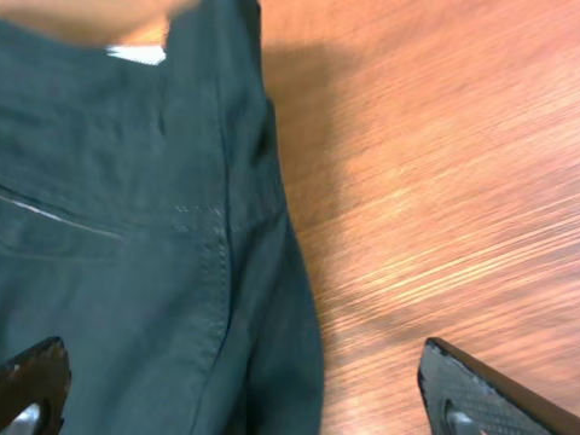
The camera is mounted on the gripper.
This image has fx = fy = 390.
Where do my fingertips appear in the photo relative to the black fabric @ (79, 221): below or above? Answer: The fingertips appear below the black fabric @ (79, 221) in the photo.
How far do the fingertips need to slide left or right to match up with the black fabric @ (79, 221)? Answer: Just about 4.2 in left.
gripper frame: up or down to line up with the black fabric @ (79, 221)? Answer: Go down.
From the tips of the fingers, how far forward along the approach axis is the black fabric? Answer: Approximately 6.1 in.
